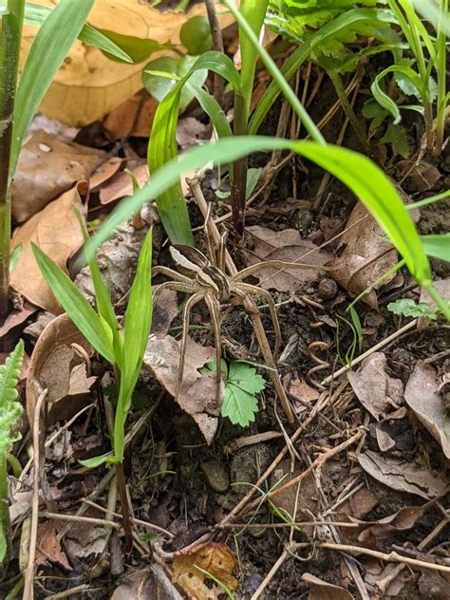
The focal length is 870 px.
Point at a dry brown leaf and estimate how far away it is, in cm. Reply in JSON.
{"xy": [50, 241], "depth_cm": 34.1}
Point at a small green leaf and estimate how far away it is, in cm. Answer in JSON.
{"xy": [75, 305], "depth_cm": 25.2}
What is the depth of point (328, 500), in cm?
27.6
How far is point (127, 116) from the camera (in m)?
0.41
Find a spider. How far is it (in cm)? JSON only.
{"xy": [223, 298], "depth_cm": 28.7}
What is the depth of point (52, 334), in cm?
29.3
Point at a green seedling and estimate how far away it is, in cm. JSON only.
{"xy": [109, 343], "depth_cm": 25.0}
